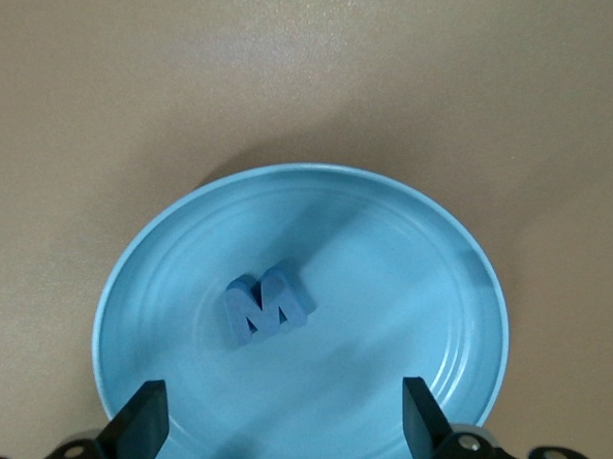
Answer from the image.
To bring the jaws onto the blue plate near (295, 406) vertically in the wrist view, the gripper should travel 4 cm down.
